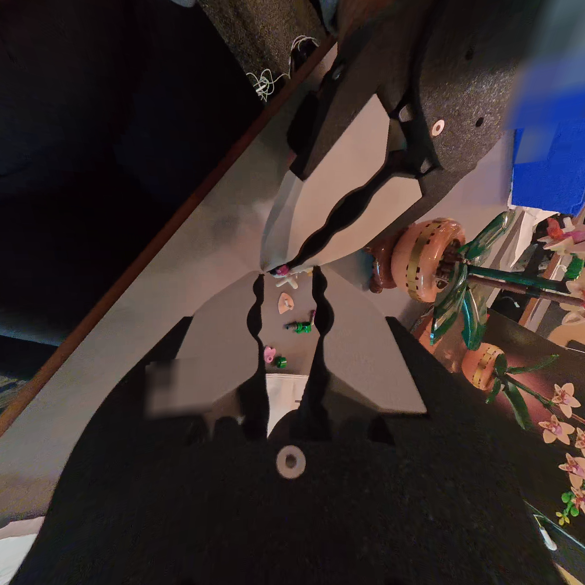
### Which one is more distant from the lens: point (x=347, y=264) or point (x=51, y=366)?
Point (x=347, y=264).

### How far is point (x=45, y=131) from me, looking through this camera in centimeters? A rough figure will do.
Around 16cm.

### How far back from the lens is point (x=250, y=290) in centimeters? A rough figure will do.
Around 11cm.

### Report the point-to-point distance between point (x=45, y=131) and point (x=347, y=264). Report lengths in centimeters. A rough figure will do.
Around 25cm.

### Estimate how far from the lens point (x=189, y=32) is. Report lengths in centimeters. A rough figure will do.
Around 22cm.

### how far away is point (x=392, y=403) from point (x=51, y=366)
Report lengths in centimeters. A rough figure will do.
Around 18cm.

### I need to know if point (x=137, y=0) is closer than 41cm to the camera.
Yes.

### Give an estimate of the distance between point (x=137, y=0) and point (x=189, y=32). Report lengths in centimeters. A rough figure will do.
Around 5cm.

